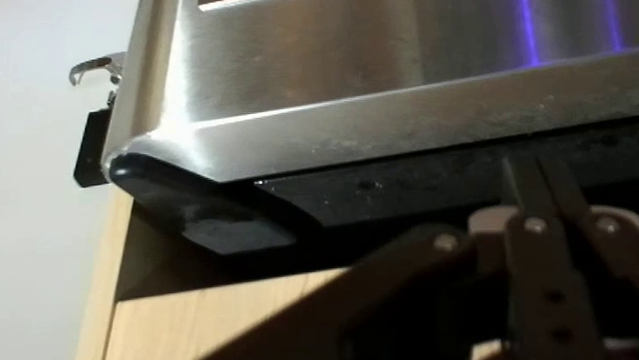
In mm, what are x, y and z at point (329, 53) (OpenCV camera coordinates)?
(6, -71, 356)

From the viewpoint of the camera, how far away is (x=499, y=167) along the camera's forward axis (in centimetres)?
39.2

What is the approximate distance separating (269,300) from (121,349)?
95mm

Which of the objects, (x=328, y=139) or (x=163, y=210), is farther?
(x=163, y=210)

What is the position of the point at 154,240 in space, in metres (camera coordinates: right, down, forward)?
(-0.110, 0.040, 0.464)

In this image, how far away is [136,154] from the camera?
38.0cm

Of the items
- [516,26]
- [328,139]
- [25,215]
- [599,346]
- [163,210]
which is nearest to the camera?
[599,346]

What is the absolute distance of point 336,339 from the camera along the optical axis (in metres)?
0.097

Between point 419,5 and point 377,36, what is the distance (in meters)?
0.031

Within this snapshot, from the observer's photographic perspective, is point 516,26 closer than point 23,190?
Yes

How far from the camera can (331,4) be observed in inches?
14.71

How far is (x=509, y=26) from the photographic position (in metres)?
0.326

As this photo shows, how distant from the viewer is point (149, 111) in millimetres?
377

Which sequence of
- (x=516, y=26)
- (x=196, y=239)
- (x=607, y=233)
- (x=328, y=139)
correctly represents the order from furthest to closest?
(x=196, y=239)
(x=328, y=139)
(x=516, y=26)
(x=607, y=233)

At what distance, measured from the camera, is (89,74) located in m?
1.678

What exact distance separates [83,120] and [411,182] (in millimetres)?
1346

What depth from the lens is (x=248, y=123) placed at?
355 millimetres

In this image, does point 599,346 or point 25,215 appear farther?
point 25,215

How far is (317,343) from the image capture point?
97 millimetres

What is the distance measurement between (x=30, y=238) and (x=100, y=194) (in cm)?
16.4

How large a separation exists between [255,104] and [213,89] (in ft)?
0.102

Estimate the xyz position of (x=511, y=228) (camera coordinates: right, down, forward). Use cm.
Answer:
(3.8, 1.0, 12.3)

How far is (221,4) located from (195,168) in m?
0.103
